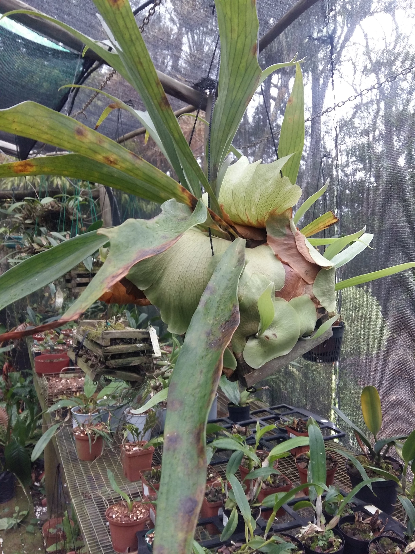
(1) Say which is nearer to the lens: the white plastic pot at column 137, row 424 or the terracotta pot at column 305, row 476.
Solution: The terracotta pot.
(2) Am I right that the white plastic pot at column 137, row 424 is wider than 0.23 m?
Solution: Nope.
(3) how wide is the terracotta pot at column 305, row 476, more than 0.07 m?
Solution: Yep.
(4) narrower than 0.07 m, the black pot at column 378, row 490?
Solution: Nope.
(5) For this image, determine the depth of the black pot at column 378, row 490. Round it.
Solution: 1.4 m.
